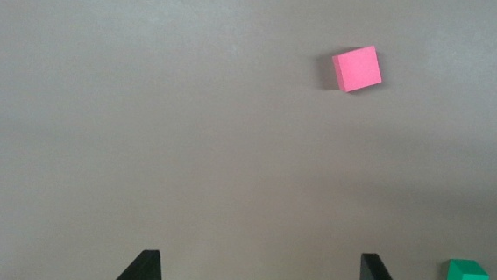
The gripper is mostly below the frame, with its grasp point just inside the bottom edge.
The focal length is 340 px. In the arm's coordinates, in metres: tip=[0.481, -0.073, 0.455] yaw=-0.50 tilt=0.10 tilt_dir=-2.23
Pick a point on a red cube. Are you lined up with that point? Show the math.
Red cube: at (358, 70)
Going straight down, the gripper lands at: (280, 130)
Gap right in the image ≈ 0.125 m
Gap up in the image ≈ 0.103 m
Image right, in the arm's axes = (cos(yaw), sin(yaw)) = (cos(-0.50), sin(-0.50)) = (0.878, -0.479)
Image up, in the arm's axes = (-sin(yaw), cos(yaw)) = (0.479, 0.878)
Move = gap right × image right + gap up × image up = 0.125 × (0.878, -0.479) + 0.103 × (0.479, 0.878) = (0.159, 0.031) m
New position = tip + move = (0.481, -0.073) + (0.159, 0.031) = (0.640, -0.042) m
Distance to move = √(0.159² + 0.031²) = 0.162 m
Lined up (within 0.02 m)? 0.162 ≥ 0.02, so no
